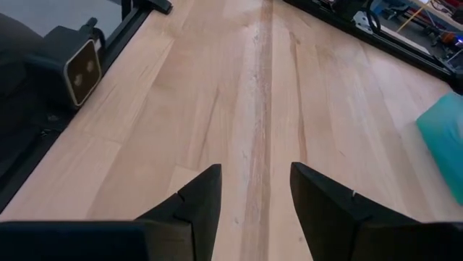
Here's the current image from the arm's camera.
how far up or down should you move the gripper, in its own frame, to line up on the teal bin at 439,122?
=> down 0.066 metres
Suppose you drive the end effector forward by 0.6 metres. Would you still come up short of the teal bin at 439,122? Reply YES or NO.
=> NO
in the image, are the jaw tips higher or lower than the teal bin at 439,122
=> lower
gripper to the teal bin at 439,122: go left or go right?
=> right
